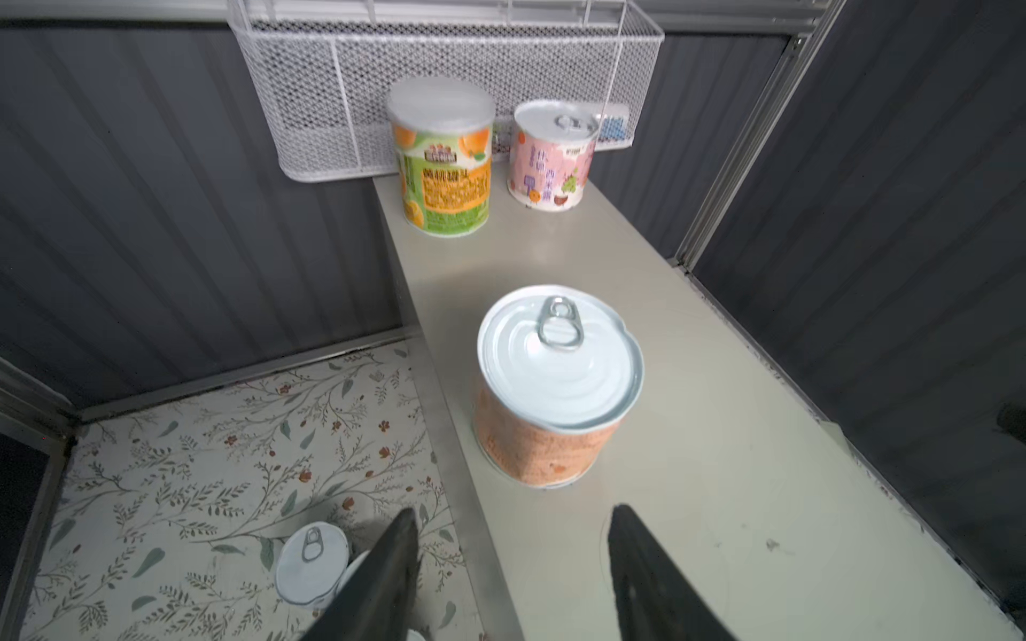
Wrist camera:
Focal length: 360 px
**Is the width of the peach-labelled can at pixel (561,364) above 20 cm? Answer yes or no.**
no

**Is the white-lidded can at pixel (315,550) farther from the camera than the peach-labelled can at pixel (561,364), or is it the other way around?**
the white-lidded can

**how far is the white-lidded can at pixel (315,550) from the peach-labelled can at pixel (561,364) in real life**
40.8 cm

